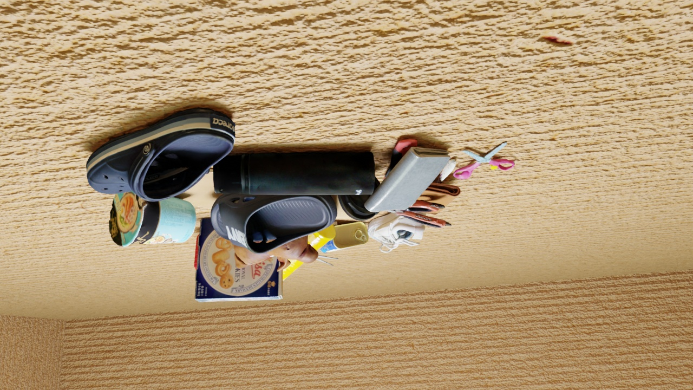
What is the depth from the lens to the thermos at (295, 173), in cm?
78.2
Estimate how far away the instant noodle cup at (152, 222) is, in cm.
88.7
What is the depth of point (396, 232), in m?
1.113
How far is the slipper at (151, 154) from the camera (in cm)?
67.9
